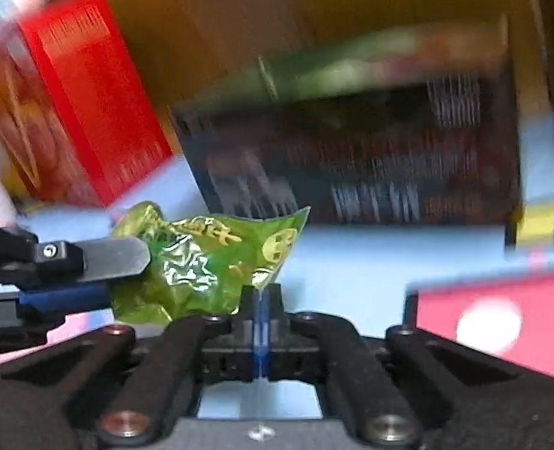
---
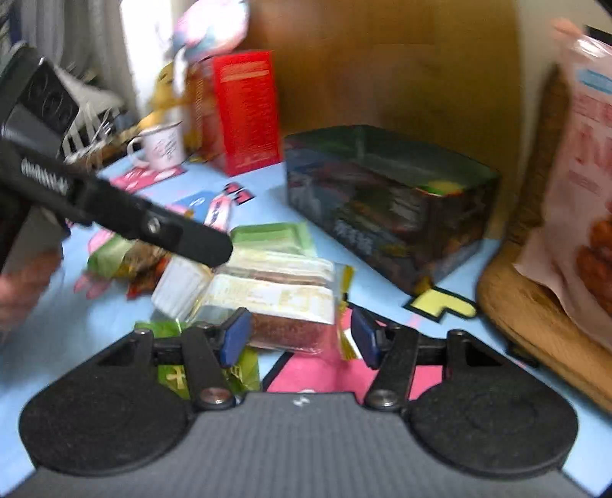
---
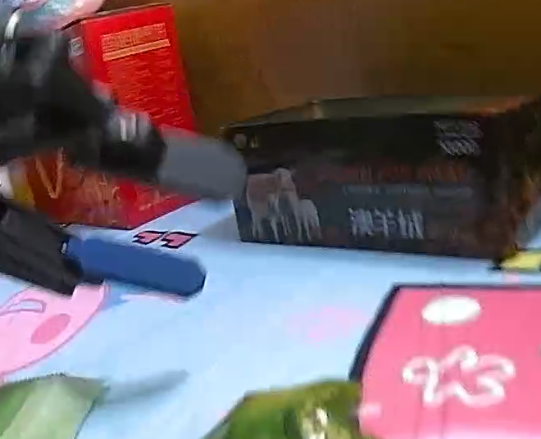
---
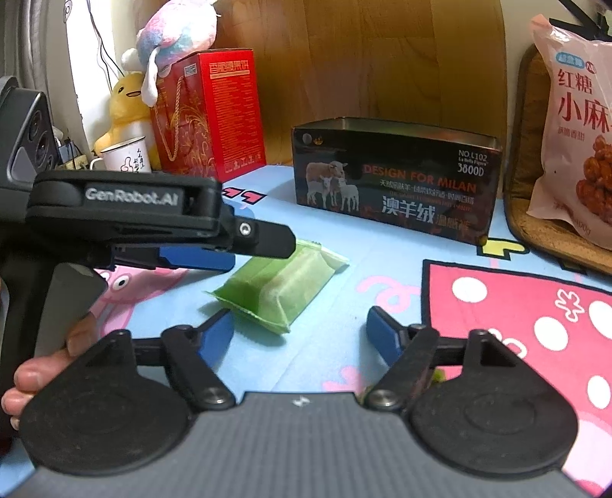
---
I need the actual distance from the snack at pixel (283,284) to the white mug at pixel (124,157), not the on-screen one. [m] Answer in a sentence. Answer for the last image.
The real-world distance between the snack at pixel (283,284) and the white mug at pixel (124,157) is approximately 0.416 m.

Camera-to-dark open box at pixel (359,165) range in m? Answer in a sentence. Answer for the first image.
From the lens, the dark open box at pixel (359,165) is about 0.227 m away.

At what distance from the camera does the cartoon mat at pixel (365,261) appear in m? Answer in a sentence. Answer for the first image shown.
In camera coordinates, the cartoon mat at pixel (365,261) has a depth of 0.226 m.

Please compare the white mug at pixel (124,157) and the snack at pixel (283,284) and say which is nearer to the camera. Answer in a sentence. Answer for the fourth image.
Depth-wise, of the white mug at pixel (124,157) and the snack at pixel (283,284), the nearer is the snack.

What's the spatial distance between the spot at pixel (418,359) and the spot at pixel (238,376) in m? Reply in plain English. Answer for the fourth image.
Straight-line distance, the spot at pixel (418,359) to the spot at pixel (238,376): 0.100 m.

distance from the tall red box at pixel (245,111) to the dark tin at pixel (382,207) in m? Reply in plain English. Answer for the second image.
Straight-line distance, the tall red box at pixel (245,111) to the dark tin at pixel (382,207): 0.303 m.

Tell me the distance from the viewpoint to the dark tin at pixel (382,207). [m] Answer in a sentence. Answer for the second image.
The distance from the camera to the dark tin at pixel (382,207) is 0.198 m.

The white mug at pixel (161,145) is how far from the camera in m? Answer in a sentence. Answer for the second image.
The range from the camera to the white mug at pixel (161,145) is 0.486 m.

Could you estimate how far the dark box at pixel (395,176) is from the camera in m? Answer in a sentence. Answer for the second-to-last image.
The dark box at pixel (395,176) appears at a camera distance of 0.351 m.

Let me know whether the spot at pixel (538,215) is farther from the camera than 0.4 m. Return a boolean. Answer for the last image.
false

